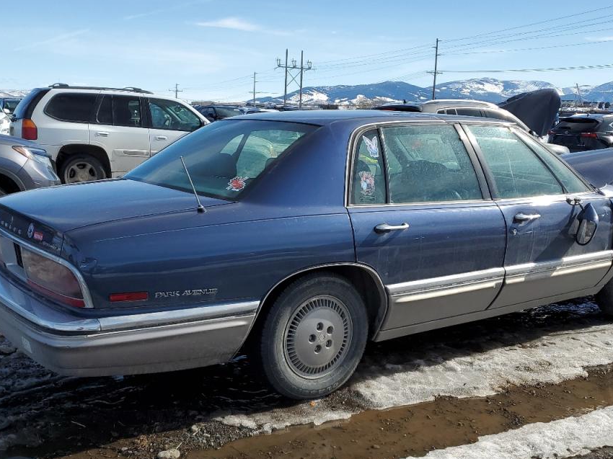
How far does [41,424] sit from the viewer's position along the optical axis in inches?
136

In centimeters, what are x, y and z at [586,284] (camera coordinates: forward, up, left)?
(508, -39, -201)

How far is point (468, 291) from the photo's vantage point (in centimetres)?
428

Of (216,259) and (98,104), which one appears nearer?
(216,259)

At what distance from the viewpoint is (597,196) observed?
5.08 metres

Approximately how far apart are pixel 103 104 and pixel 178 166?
292 inches

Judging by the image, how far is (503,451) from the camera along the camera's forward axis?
3386 millimetres

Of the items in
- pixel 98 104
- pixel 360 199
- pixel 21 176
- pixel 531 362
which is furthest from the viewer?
pixel 98 104

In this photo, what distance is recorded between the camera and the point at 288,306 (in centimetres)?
359

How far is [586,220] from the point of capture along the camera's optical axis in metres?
4.87

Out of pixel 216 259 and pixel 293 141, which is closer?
pixel 216 259

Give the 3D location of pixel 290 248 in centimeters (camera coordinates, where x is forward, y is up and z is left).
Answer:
(352, -10, 8)

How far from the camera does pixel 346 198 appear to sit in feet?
12.6

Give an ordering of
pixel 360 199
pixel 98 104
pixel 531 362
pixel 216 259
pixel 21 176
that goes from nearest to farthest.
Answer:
pixel 216 259 < pixel 360 199 < pixel 531 362 < pixel 21 176 < pixel 98 104

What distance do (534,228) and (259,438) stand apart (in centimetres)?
229

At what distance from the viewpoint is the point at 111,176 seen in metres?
11.3

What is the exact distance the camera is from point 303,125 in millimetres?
4106

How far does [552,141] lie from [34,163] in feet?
44.3

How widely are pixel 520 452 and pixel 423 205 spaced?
1.47m

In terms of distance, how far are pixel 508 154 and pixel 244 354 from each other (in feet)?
7.29

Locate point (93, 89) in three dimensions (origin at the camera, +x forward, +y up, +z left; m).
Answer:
(11.09, 2.14, 3.28)

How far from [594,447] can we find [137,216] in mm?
2518

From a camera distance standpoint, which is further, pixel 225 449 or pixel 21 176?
pixel 21 176
